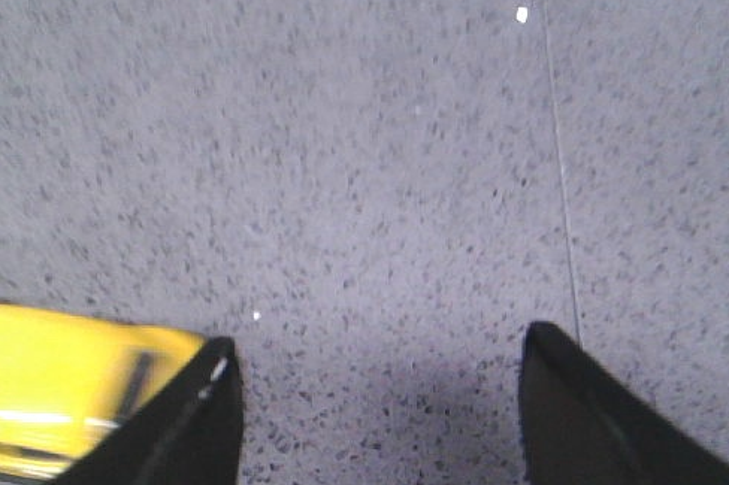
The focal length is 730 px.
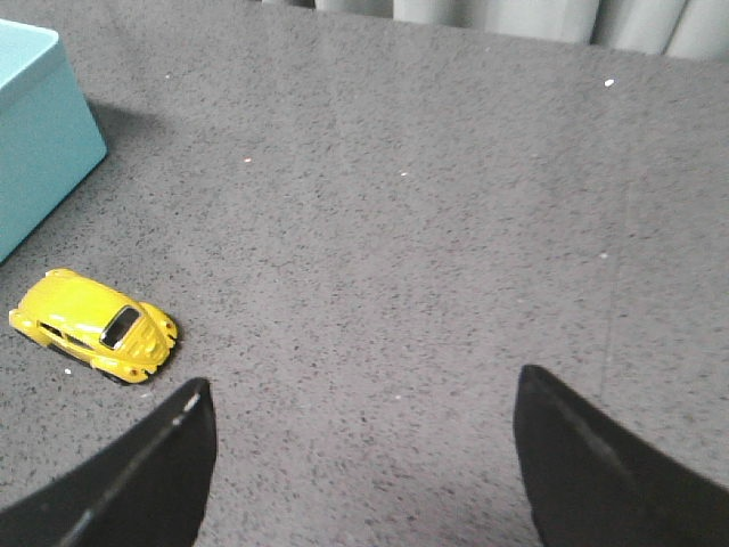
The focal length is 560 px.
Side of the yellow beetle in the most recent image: left.
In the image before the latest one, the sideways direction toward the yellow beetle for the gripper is left.
